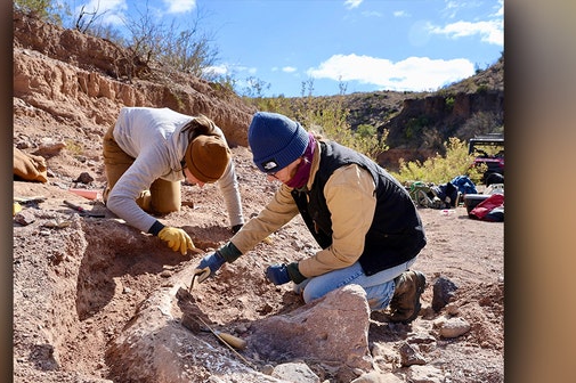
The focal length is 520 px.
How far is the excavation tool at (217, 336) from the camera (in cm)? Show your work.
Opposite edges: (188, 314), (253, 365)
Actual size parallel to the image plane: about 31.9 cm
Size in the image = sqrt((253 - 188)^2 + (365 - 314)^2) = 83 px
Distance from the camera = focal length * actual size / size in the image = 520 * 31.9 / 83 = 199.9 cm
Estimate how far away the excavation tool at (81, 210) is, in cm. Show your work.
Opposite edges: (63, 204), (105, 215)
Actual size parallel to the image plane: about 25.5 cm
Size in the image = sqrt((105 - 63)^2 + (215 - 204)^2) = 43 px
Distance from the camera = focal length * actual size / size in the image = 520 * 25.5 / 43 = 308.4 cm
